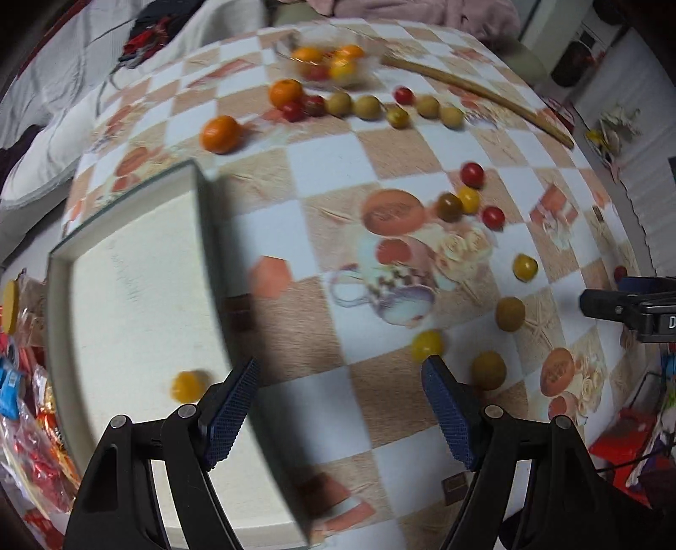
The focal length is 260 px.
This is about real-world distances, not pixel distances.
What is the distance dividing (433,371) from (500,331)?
11.3 cm

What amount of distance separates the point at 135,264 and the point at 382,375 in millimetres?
218

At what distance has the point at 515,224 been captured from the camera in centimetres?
19.7

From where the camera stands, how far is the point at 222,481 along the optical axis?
0.135 m

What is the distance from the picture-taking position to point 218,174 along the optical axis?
0.653 feet

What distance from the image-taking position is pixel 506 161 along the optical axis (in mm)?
217

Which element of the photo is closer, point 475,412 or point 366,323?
point 475,412

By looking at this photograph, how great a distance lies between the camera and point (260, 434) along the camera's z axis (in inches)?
5.15

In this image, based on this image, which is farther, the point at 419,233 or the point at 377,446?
the point at 419,233

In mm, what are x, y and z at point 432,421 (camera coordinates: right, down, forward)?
(64, 92, 156)

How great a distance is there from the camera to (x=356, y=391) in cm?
16.1

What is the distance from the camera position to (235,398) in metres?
0.083

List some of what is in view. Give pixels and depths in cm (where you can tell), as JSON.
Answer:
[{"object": "small yellow fruit", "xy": [428, 343], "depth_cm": 15.4}, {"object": "tray", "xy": [127, 262], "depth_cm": 17.2}, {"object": "bench", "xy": [519, 61]}]

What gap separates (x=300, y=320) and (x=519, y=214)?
221 mm

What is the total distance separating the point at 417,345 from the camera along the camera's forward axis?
15.7 cm

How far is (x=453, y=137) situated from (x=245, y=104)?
22.9 cm

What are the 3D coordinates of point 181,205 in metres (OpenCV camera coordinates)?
(-0.137, -0.072, 0.188)

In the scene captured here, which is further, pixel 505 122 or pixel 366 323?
pixel 505 122
